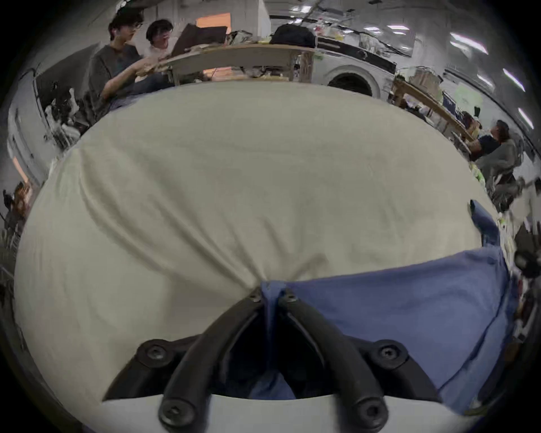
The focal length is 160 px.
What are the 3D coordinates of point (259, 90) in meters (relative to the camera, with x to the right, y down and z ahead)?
(-0.032, -0.347, 0.350)

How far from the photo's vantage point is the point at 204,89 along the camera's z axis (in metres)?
0.382

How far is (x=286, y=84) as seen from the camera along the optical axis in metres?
0.432

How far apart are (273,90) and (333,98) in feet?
0.568

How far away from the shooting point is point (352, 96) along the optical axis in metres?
0.448

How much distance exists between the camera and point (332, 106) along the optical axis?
11.80 inches

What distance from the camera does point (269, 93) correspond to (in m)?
0.325

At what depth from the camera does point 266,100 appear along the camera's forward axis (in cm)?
28.4

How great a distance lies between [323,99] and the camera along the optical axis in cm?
33.1

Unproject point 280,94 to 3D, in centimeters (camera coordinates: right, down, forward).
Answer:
(2.4, -30.2, 32.3)

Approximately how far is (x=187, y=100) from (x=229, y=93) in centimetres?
11.2

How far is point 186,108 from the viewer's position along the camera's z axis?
0.262 metres

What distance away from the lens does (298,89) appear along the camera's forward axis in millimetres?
389

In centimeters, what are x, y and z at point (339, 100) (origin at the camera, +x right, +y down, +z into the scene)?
(19.8, -33.5, 35.6)

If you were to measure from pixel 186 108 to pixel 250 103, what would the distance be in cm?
14.1
